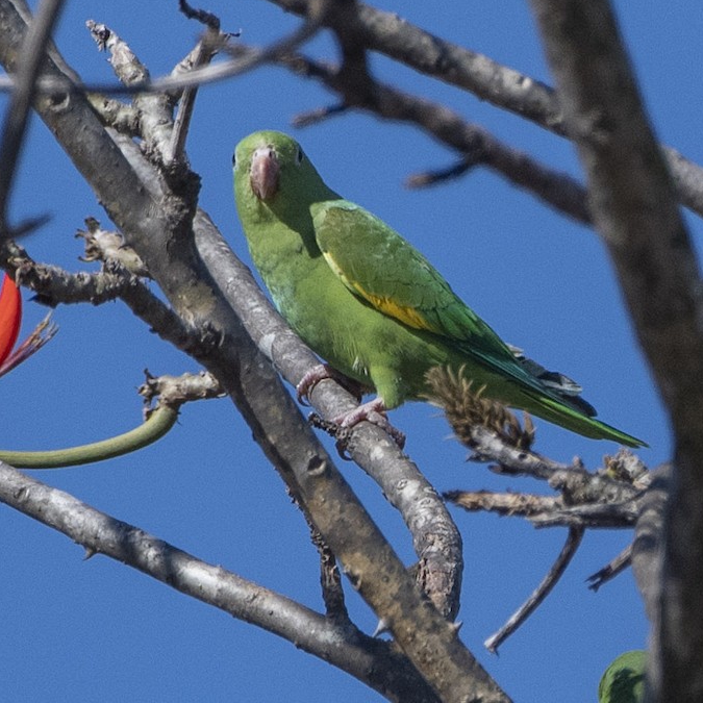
[request] Report the depth value at the green parakeet at (x=378, y=296).
[reply] 964 mm
[request] Give me the depth of the green flower stem at (x=95, y=450).
[reply] 701 mm
